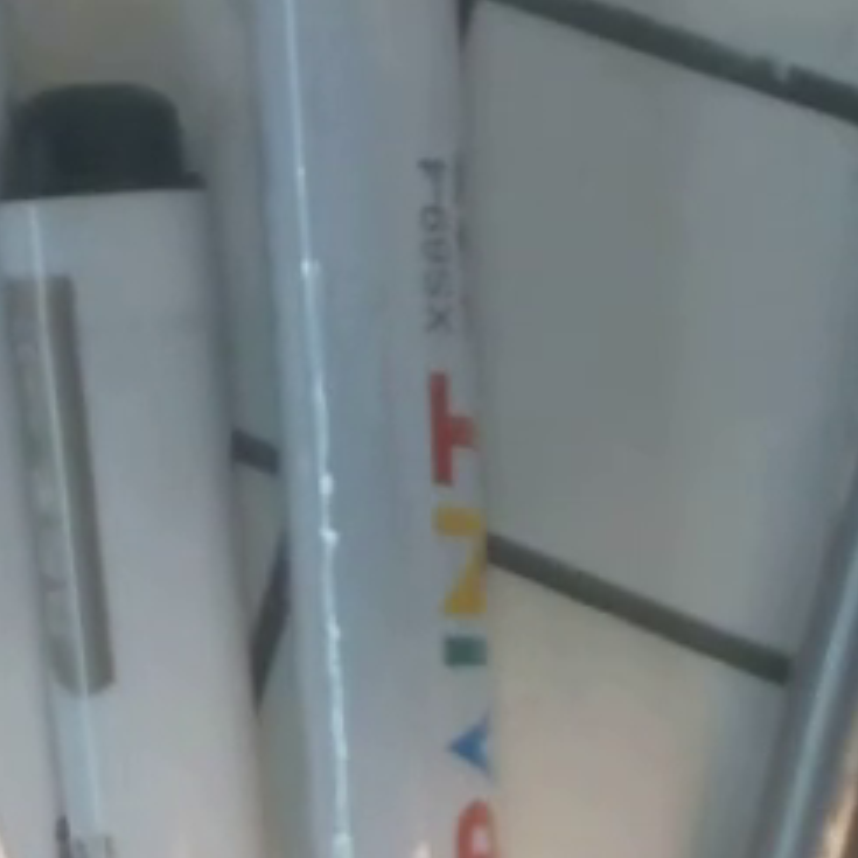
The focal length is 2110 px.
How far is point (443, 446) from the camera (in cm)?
15.9
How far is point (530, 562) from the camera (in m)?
0.169
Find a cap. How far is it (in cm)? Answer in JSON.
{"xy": [82, 138], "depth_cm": 16.0}
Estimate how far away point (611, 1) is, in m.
0.156
